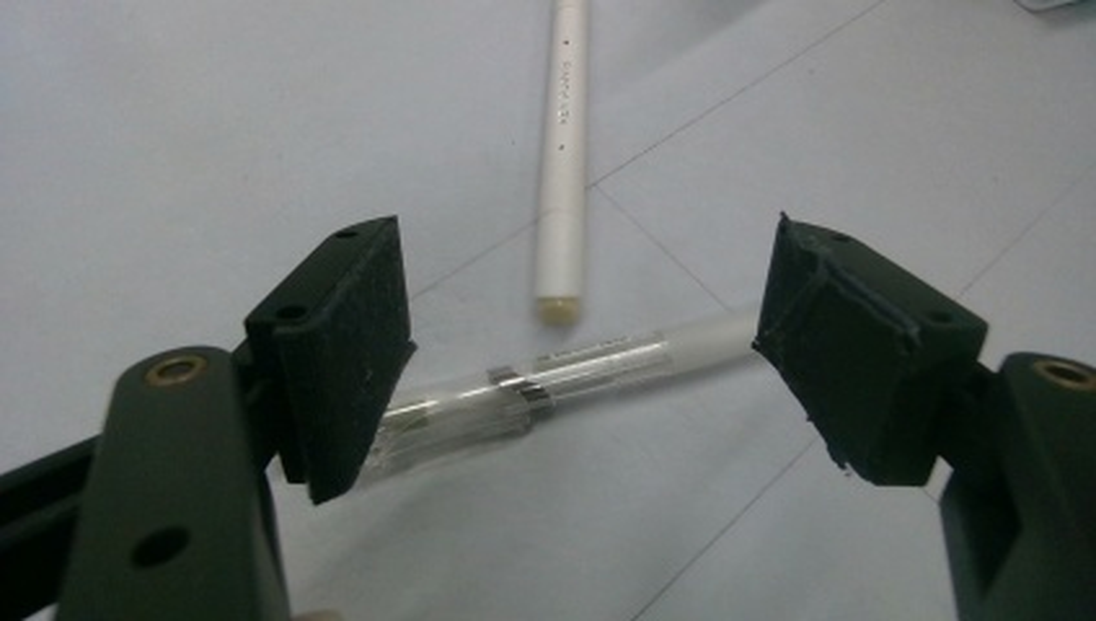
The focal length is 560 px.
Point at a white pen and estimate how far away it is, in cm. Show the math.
Position in the image: (562, 156)
Edges: (545, 163), (586, 164)
Apparent span = √((586 − 545)² + (164 − 163)²) = 41 px
Actual span ≈ 1.3 cm
Depth = focal length × actual span / apparent span = 560 × 1.3 / 41 = 17.8 cm
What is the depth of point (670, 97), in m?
0.190
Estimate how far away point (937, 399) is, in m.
0.076
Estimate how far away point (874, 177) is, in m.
0.174
